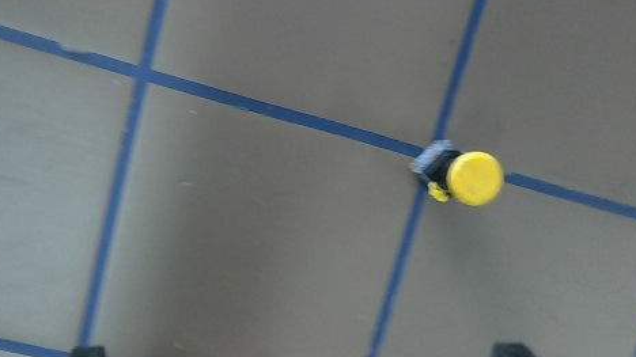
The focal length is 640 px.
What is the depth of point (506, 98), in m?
0.510
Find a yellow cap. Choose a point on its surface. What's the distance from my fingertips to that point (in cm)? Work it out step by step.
Where the fingertips would meet: pixel (296, 356), depth ≈ 15.9 cm
Yellow cap: pixel (474, 177), depth ≈ 44.1 cm
Forward = object depth - fingertip depth = 44.1 - 15.9 = 28.2 cm
Right of the fingertips ≈ 14.4 cm
Down from the fingertips ≈ -5.6 cm
Distance = √(forward² + right² + down²) = √(28.2² + 14.4² + (-5.6)²) = 32.2 cm
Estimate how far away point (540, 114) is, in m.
0.516
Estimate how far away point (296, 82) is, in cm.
49.0
